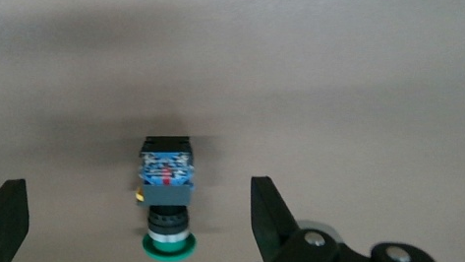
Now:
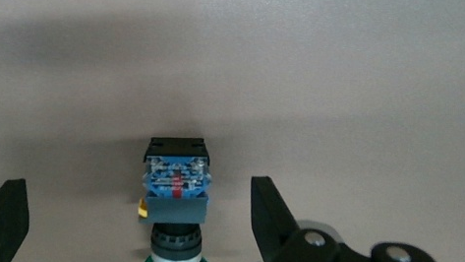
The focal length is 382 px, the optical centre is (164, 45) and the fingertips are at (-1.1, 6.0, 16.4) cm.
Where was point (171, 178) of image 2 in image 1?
[161, 170]
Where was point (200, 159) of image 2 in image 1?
[184, 153]
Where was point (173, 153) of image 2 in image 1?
[163, 149]
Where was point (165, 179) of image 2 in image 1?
[156, 170]
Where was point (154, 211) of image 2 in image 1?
[149, 196]
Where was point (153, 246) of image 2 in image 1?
[149, 224]
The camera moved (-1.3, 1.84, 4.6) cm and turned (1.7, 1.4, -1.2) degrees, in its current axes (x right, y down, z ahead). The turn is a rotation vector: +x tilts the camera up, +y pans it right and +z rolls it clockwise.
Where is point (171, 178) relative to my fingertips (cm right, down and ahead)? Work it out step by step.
In image 1: (161, 170)
Lens distortion: small
Without the rotation = (161, 170) rotated by (-1.7, -1.4, 1.2) degrees = (149, 183)
Parallax in x = 149 - 171 = -22 px
Pixels from centre = 149 - 164 = -15 px
Depth = (focal length × move right - pixels from centre × move ahead) / parallax = (382 × (-1.3) - (-15) × 4.6) / (-22) = (-496.6 - (-69)) / (-22) = -427.6 / (-22) = 19.4 cm
Right of the camera = (x - centre x) × depth / focal length = (171 - 164) × 19.4 / 382 = 0.4 cm
Down from the camera = (y - centre y) × depth / focal length = (178 - 45) × 19.4 / 382 = 6.8 cm
Offset = (right, down, depth) - fingertips = (0.4, 6.8, 19.4) - (-1.1, 6.0, 16.4) = (1.5, 0.8, 3.0) cm
Between the fingers? no
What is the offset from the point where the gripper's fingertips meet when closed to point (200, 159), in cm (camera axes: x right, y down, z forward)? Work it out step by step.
In image 1: (184, 153)
Lens distortion: small
Without the rotation = (184, 153) rotated by (-1.7, -1.4, 1.2) degrees = (172, 166)
Parallax in x = 172 - 200 = -28 px
Pixels from centre = 172 - 164 = 8 px
Depth = (focal length × move right - pixels from centre × move ahead) / parallax = (382 × (-1.3) - 8 × 4.6) / (-28) = (-496.6 - 36.8) / (-28) = -533.4 / (-28) = 19.1 cm
Right of the camera = (x - centre x) × depth / focal length = (200 - 164) × 19.1 / 382 = 1.8 cm
Down from the camera = (y - centre y) × depth / focal length = (159 - 45) × 19.1 / 382 = 5.7 cm
Offset = (right, down, depth) - fingertips = (1.8, 5.7, 19.1) - (-1.1, 6.0, 16.4) = (2.9, -0.3, 2.7) cm
Between the fingers? no
